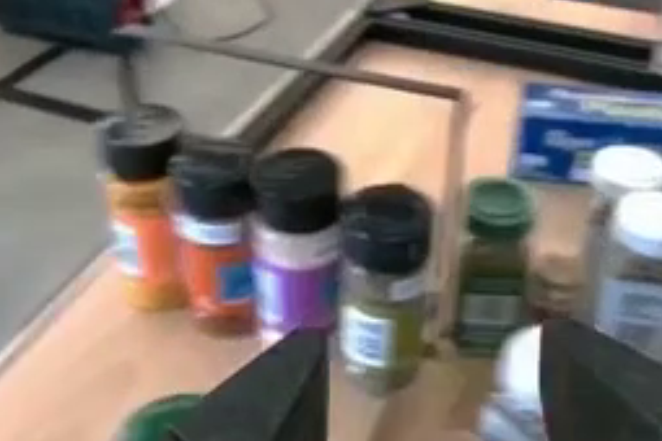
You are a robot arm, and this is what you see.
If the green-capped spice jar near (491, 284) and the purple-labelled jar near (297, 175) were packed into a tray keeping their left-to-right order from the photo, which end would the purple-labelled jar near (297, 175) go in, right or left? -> left
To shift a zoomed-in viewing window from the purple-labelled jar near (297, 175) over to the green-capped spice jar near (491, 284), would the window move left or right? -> right
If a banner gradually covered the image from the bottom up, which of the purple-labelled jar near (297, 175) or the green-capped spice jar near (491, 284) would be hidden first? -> the green-capped spice jar
